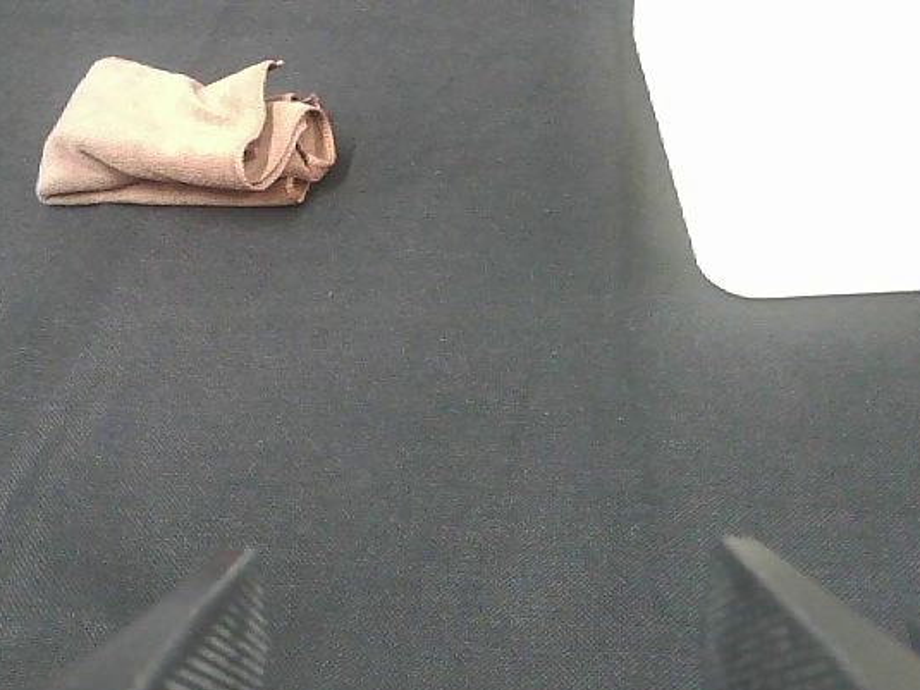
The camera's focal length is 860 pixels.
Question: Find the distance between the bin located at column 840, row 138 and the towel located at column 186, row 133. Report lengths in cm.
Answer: 38.0 cm.

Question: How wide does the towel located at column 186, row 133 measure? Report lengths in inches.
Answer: 3.3 in.

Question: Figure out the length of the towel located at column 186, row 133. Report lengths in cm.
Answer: 16.8 cm.

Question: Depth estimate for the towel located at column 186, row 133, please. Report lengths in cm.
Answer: 51.8 cm.

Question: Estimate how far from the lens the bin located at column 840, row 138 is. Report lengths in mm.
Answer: 492 mm.

